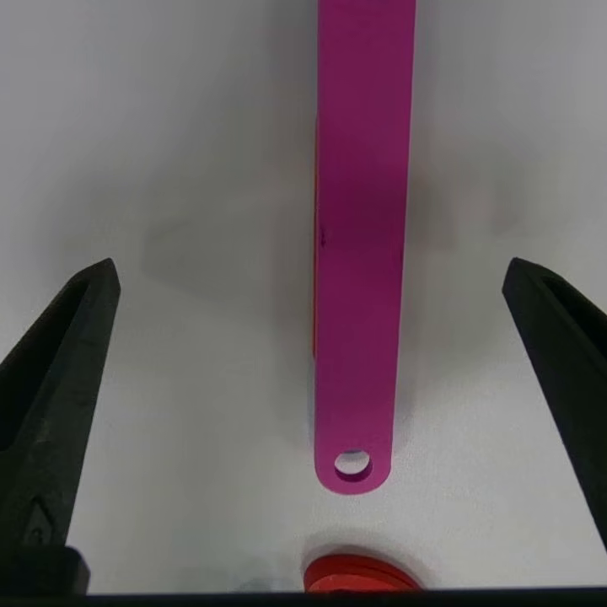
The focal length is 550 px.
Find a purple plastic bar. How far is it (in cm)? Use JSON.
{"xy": [364, 26], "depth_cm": 11.0}
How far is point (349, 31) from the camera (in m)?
0.110
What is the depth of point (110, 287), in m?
0.116
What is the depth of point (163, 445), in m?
0.152
